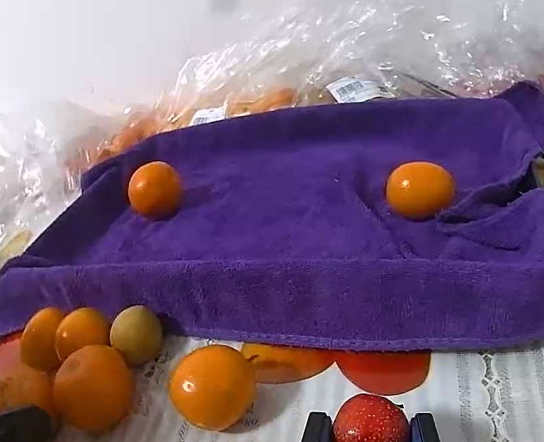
(1) Distance of the surface at <497, 307> relative to the surface at <60, 83>? I need it in cm.
Solution: 67.9
(2) Distance of the surface at <523, 415> relative to the surface at <390, 52>? I need it in cm.
Solution: 33.7
(3) Distance of the surface at <338, 15> relative to the surface at <115, 428>? I need it in cm.
Solution: 41.3
(4) What is the distance between the camera and the surface at <338, 15>? I need it in cm.
Solution: 40.3
(5) Please report the distance between the lens and the surface at <497, 307>. I need it in cm.
Solution: 12.6
(6) Which sits in front relative to the camera, the surface at <523, 415> or the surface at <390, 52>?
Solution: surface at <523, 415>
(7) I'd like the distance from the camera to the surface at <60, 83>. I need it in cm.
Solution: 58.6
(8) The surface at <115, 428>: more than 30 cm from the lens or not? True or false?
Solution: false
